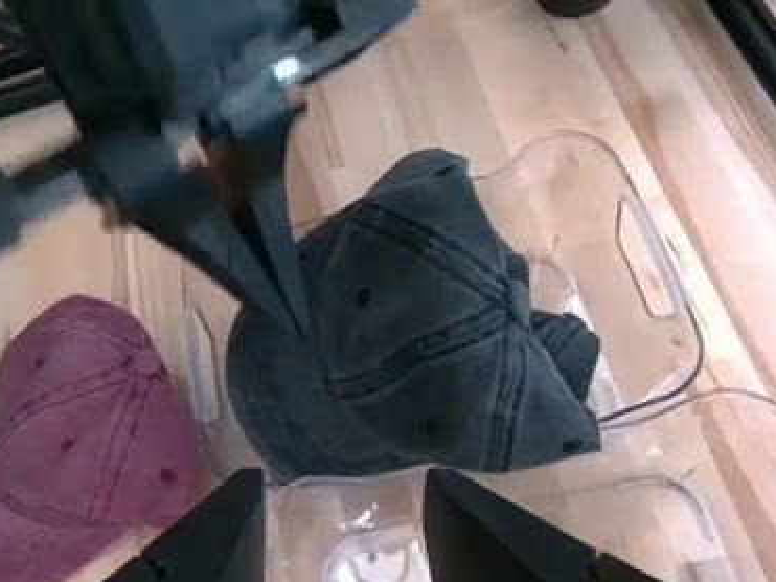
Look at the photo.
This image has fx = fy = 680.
Along the tool axis, the maroon hat at (65,469) sits beyond the tool tip by 266mm.
The side of the gripper that the maroon hat at (65,469) is on is the left.
